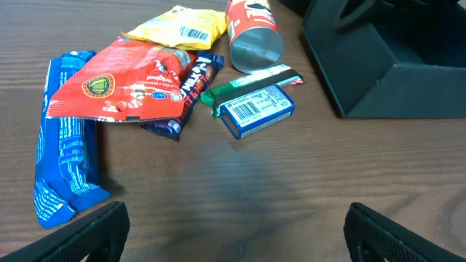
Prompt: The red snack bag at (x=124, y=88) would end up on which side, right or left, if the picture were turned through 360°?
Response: left

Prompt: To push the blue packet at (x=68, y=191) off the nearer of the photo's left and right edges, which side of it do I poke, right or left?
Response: right

